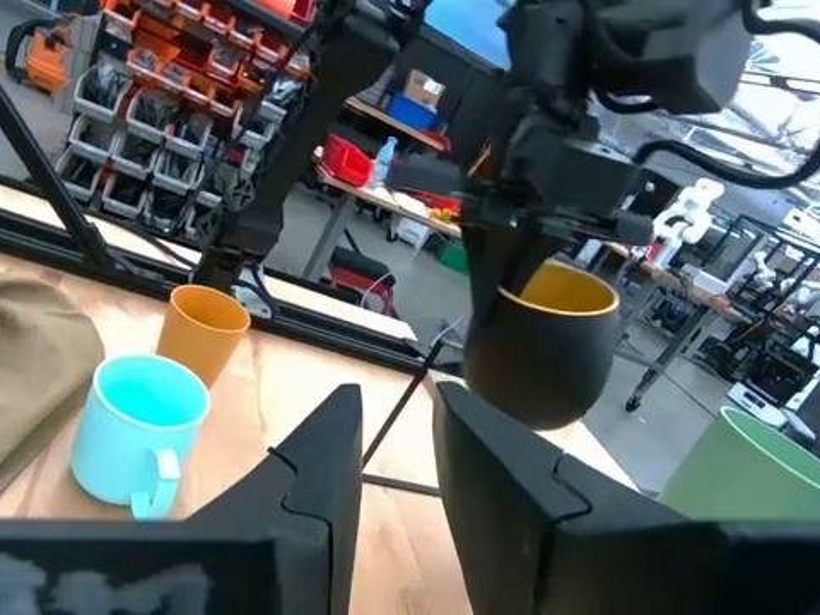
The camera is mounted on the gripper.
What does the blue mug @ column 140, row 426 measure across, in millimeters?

Roughly 80 mm

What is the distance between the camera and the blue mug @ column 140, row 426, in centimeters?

Roughly 37.0 cm

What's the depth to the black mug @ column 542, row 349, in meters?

Roughly 0.370 m

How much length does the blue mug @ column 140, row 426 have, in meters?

Roughly 0.112 m

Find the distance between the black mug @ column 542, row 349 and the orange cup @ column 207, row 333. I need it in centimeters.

Roughly 28.8 cm

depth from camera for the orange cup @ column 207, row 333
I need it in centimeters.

Roughly 49.9 cm

